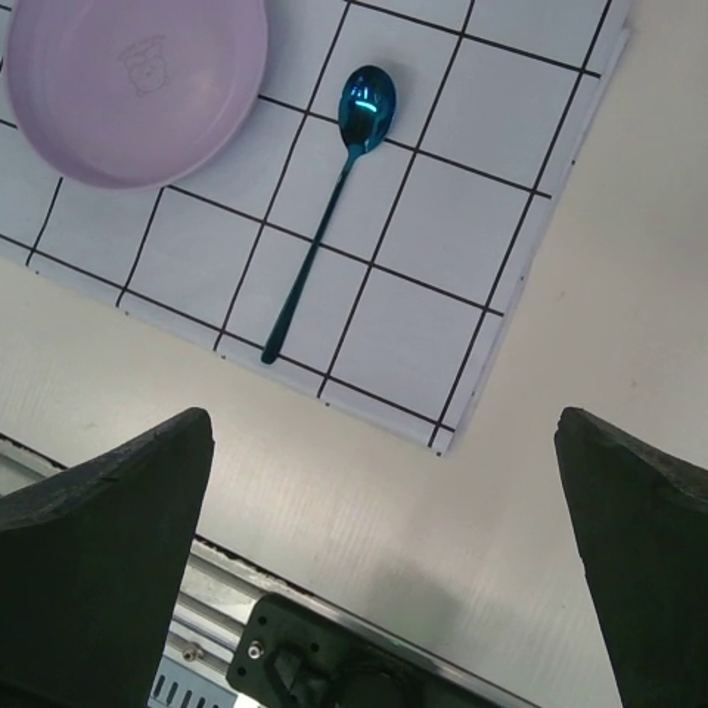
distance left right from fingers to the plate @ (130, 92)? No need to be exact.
19 cm left
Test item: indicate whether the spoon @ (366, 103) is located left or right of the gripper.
left
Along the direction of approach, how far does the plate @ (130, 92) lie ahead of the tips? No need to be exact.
approximately 33 cm
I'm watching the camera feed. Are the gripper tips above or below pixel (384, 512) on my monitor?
above
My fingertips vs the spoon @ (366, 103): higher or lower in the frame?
lower
